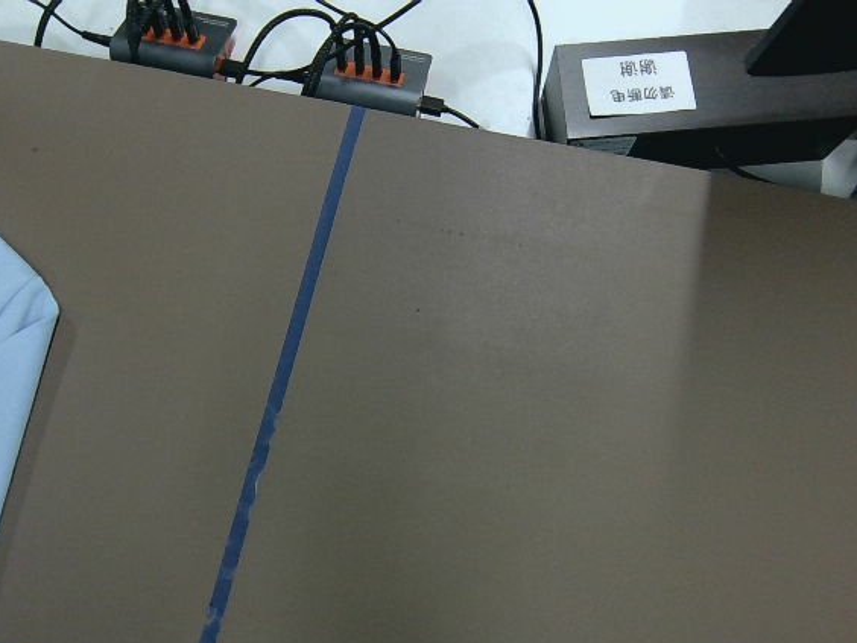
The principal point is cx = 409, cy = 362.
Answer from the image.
camera frame is x right, y down, z forward. where is the label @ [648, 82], in centimetres? Answer: [18.0, -21.1, 53.0]
